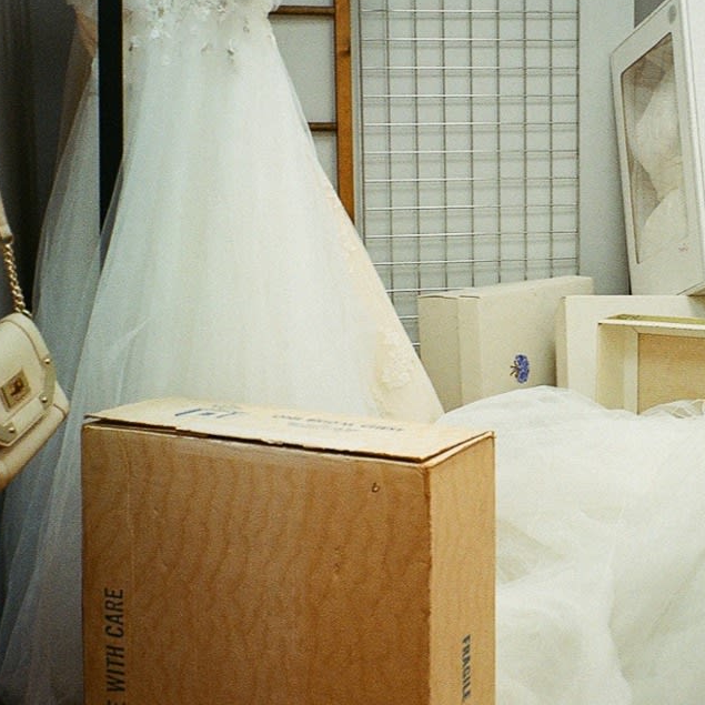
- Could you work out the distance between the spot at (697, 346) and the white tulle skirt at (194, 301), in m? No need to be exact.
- 1.3 meters.
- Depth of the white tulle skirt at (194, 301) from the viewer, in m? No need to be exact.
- 2.1 meters.
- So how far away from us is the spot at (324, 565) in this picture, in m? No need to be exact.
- 1.4 meters.
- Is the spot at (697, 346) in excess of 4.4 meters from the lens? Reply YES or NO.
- NO.
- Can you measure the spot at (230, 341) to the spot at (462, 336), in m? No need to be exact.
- 1.1 meters.
